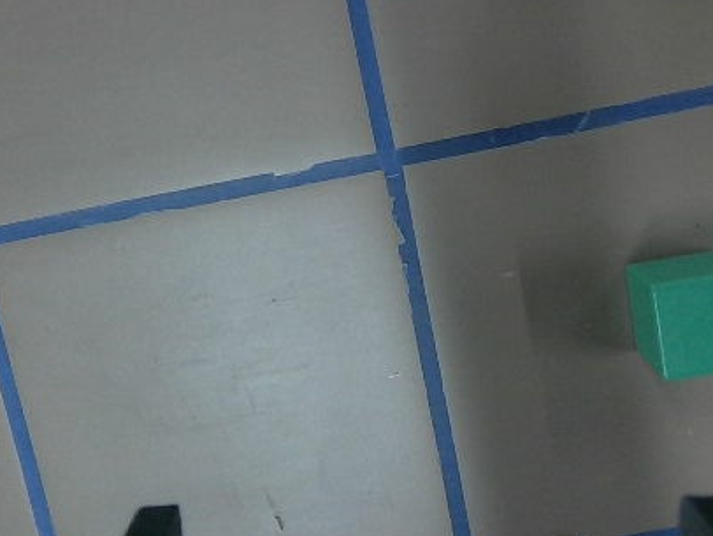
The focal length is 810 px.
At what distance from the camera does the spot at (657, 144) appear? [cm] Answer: 42.2 cm.
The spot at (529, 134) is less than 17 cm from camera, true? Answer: No.
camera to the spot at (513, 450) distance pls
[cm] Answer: 46.1 cm.
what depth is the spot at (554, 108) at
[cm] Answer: 42.1 cm.
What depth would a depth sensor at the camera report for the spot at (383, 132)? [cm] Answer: 42.9 cm.
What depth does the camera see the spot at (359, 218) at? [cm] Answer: 43.9 cm.
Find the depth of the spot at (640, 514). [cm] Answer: 46.4 cm.
